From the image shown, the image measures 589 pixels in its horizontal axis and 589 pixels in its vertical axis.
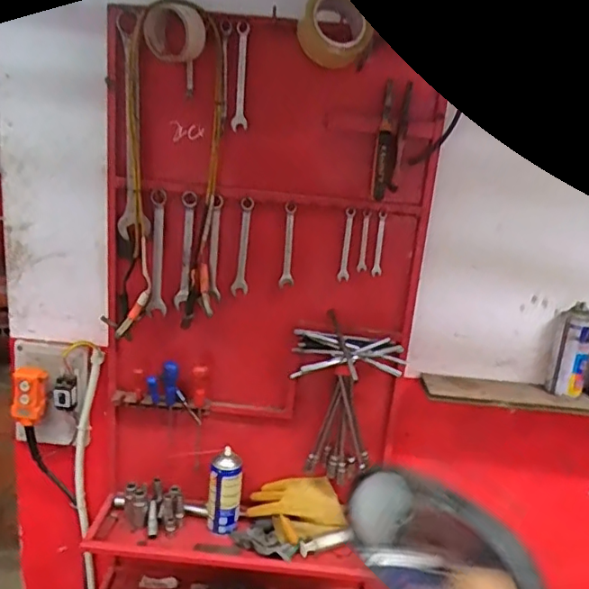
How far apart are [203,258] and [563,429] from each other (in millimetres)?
783

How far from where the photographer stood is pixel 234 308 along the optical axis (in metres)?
1.087

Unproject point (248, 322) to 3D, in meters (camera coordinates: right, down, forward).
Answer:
(-0.087, 0.053, 1.093)

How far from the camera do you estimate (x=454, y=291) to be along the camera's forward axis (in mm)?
1094

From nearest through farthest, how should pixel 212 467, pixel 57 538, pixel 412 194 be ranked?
pixel 412 194 < pixel 212 467 < pixel 57 538

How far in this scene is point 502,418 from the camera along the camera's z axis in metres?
1.146

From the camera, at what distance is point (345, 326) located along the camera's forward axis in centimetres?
110.4

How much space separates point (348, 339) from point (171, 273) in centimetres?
34.7

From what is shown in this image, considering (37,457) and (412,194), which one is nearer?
(412,194)

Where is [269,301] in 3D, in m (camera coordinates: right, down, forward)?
(-0.046, 0.012, 1.075)

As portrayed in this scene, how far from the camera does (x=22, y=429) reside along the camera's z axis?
1.154 m

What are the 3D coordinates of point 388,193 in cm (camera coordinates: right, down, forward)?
(16.5, -17.7, 101.8)

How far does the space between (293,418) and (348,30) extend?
0.724 meters

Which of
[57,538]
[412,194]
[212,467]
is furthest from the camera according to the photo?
[57,538]

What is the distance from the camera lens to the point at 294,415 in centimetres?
117.3

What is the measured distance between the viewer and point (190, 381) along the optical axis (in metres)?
1.119

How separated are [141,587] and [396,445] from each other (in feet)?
2.089

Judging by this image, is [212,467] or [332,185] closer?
[332,185]

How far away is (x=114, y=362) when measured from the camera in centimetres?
113.2

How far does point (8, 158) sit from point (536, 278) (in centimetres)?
99.4

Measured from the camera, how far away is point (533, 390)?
3.580 feet

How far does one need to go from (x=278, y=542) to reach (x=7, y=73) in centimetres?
97.4

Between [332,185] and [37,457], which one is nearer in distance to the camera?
[332,185]
